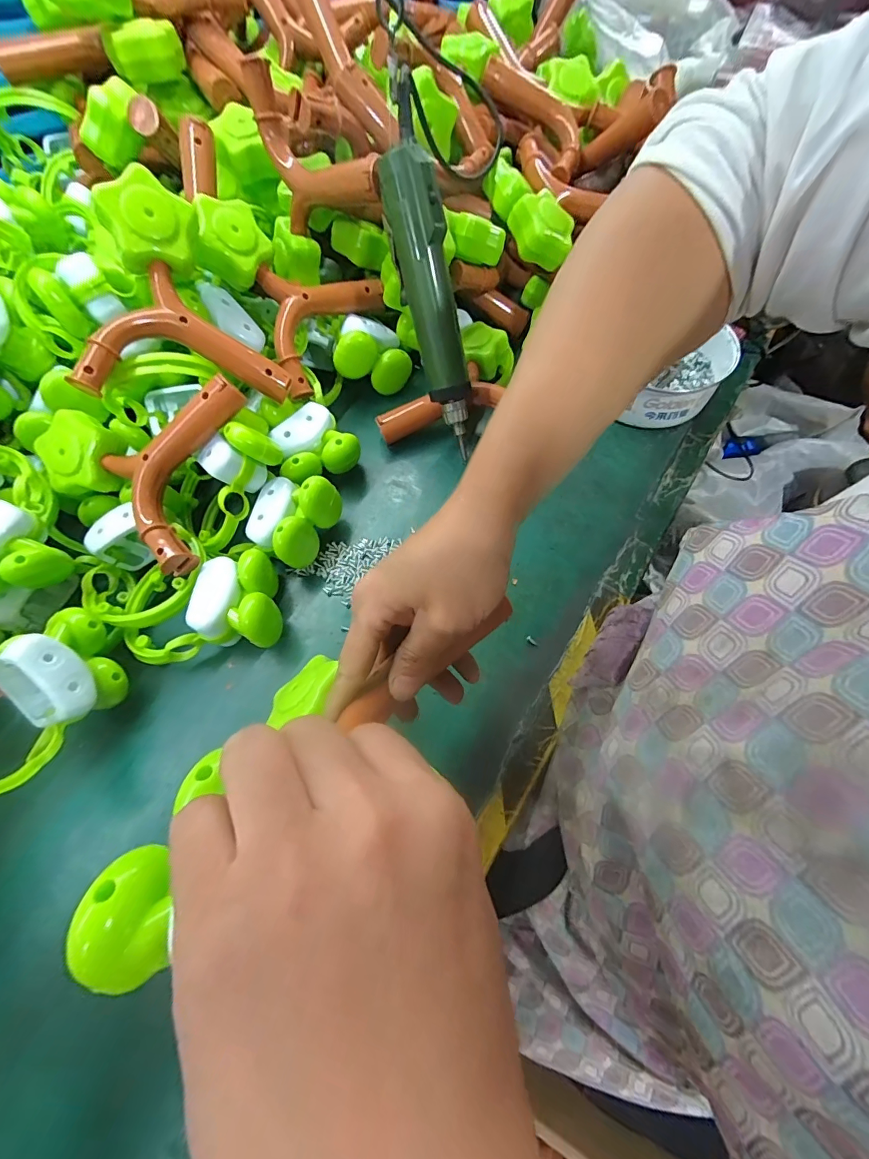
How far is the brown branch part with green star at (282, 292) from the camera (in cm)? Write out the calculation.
Edge pixels: (204, 213), (309, 391)
Physical size across the line of sight ≈ 20.3 cm
Apparent size = √((309 − 204)² + (391 − 213)²) = 207 px
Focal length ≈ 440 px
Distance from the camera = focal length × physical size / apparent size = 440 × 20.3 / 207 = 43.1 cm
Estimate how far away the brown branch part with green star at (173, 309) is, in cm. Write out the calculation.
Edge pixels: (73, 377), (291, 379)
Physical size across the line of sight ≈ 18.0 cm
Apparent size = √((291 − 73)² + (379 − 377)²) = 218 px
Distance from the camera = focal length × physical size / apparent size = 440 × 18.0 / 218 = 36.3 cm
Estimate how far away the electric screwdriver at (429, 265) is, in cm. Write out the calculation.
Edge pixels: (391, 73), (466, 456)
Physical size across the line of sight ≈ 35.4 cm
Apparent size = √((466 − 391)² + (456 − 73)²) = 390 px
Distance from the camera = focal length × physical size / apparent size = 440 × 35.4 / 390 = 39.9 cm
